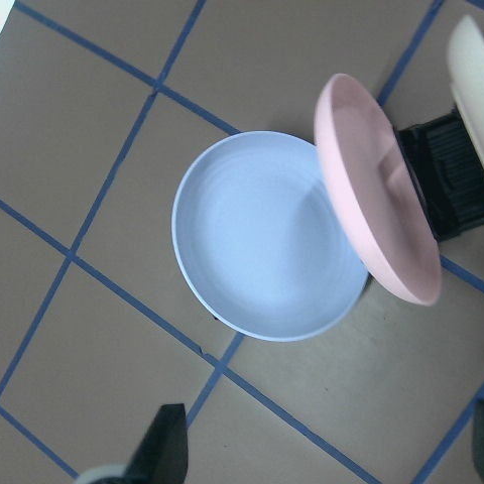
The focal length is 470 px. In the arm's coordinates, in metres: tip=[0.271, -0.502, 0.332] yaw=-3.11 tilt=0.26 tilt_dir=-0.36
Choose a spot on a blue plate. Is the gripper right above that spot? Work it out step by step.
Blue plate: pixel (268, 259)
Where the gripper would land: (380, 295)
Gap right in the image ≈ -0.109 m
Gap up in the image ≈ 0.039 m
Image right, in the arm's axes = (cos(yaw), sin(yaw)) = (cos(-3.11), sin(-3.11)) = (-1.000, -0.032)
Image up, in the arm's axes = (-sin(yaw), cos(yaw)) = (0.032, -1.000)
Move = gap right × image right + gap up × image up = -0.109 × (-1.000, -0.032) + 0.039 × (0.032, -1.000) = (0.110, -0.036) m
Target = tip + move = (0.271, -0.502) + (0.110, -0.036) = (0.381, -0.538) m
Distance to move = √(0.110² + (-0.036)²) = 0.116 m
Lined up (within 0.02 m)? 0.116 ≥ 0.02, so no
